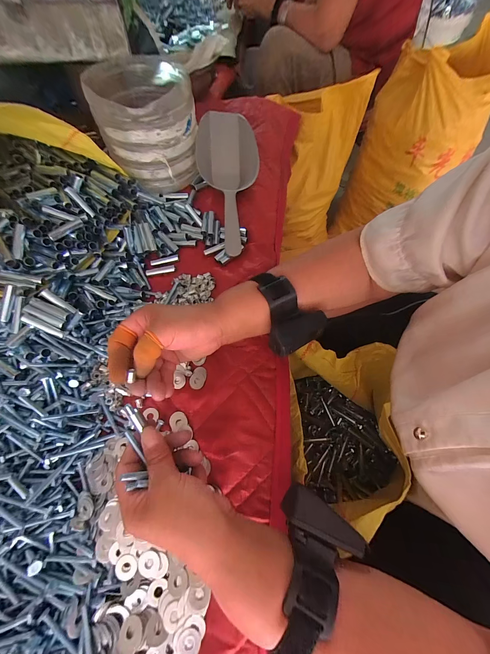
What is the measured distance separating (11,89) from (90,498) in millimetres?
784

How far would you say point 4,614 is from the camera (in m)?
0.25

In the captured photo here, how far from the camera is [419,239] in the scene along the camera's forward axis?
242 millimetres

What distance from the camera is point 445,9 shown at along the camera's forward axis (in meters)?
1.15

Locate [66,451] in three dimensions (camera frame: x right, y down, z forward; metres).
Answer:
(-0.212, 0.148, 0.304)

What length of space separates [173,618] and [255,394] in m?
0.23

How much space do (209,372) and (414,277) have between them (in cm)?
26.7

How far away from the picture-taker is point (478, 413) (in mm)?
197

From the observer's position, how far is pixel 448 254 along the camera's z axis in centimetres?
23.3

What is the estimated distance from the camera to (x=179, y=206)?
0.45m

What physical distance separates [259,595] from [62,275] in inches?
16.49

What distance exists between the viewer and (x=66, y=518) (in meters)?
0.29

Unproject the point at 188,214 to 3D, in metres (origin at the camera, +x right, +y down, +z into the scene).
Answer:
(-0.100, -0.199, 0.453)

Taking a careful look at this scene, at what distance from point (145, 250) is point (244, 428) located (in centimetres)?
32.9

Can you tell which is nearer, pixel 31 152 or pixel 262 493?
pixel 262 493

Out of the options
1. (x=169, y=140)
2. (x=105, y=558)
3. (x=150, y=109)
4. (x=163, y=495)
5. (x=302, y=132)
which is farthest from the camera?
(x=302, y=132)

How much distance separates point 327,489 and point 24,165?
73.8 cm

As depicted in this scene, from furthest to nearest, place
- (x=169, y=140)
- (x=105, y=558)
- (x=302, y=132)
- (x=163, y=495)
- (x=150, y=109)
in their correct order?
(x=302, y=132) > (x=169, y=140) > (x=150, y=109) > (x=105, y=558) > (x=163, y=495)

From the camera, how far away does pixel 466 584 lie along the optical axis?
28.8 cm

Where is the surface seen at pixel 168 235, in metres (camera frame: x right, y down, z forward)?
(-0.131, -0.157, 0.441)

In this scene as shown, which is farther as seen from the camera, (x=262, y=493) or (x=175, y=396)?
(x=175, y=396)

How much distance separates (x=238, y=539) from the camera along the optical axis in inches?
7.70
